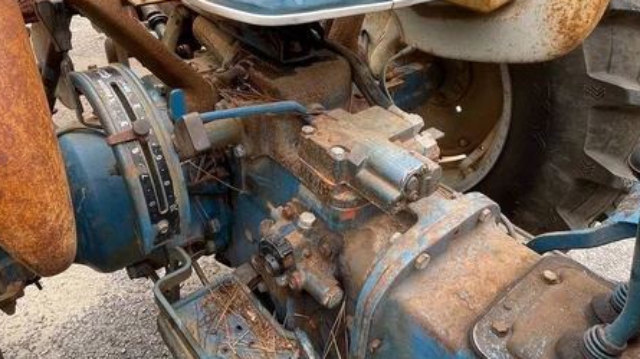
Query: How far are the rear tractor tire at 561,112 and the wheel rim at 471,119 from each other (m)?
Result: About 0.27m apart.
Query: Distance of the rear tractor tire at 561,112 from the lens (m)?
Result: The depth is 1.31m.
